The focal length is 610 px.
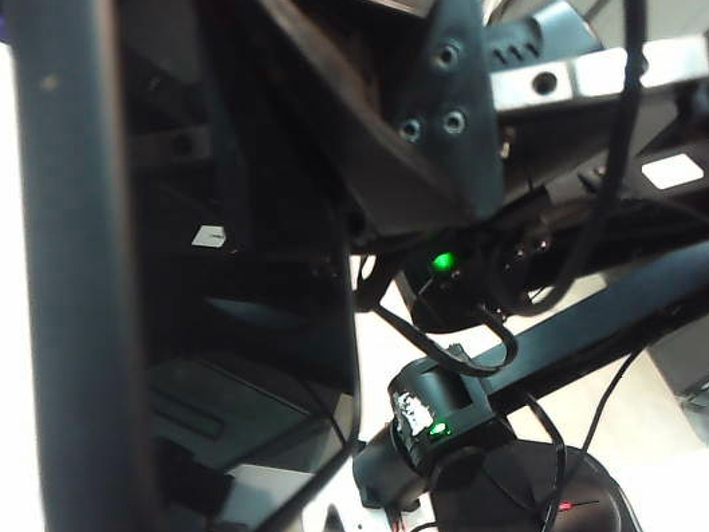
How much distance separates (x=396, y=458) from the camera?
1.514 feet

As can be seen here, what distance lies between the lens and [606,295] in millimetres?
421

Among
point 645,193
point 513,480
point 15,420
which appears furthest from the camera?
point 513,480

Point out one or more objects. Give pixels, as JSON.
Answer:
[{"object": "phone", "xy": [89, 288]}]

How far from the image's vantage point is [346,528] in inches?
18.03

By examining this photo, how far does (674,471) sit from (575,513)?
0.195m

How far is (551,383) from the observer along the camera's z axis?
0.422 metres

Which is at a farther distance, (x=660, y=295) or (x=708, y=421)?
(x=708, y=421)

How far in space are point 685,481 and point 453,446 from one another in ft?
1.411

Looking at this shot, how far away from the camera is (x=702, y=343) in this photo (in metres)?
2.755

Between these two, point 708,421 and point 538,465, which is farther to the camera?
point 708,421

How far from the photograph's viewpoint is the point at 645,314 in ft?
1.318

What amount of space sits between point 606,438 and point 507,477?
1.778 m

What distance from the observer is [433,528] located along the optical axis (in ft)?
1.659

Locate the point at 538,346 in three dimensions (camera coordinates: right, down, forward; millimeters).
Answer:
(127, 56, 419)

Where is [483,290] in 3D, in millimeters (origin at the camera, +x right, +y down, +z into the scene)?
(65, 12, 306)

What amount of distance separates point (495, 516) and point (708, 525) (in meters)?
0.272

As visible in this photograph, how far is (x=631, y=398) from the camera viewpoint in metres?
2.511
